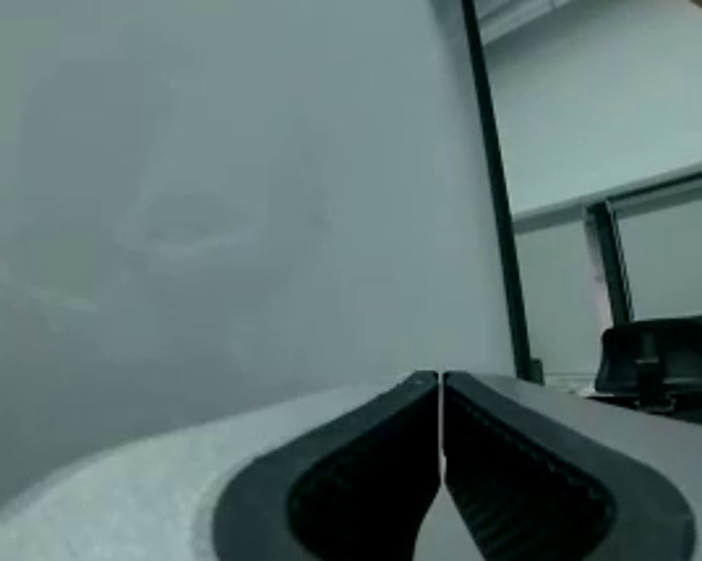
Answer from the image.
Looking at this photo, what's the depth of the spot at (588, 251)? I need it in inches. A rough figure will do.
72
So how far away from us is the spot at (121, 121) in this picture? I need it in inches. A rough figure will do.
5
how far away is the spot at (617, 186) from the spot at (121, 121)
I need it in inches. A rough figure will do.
79
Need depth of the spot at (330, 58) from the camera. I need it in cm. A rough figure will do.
18
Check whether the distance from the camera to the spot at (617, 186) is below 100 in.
Yes
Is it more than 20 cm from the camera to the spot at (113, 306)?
No
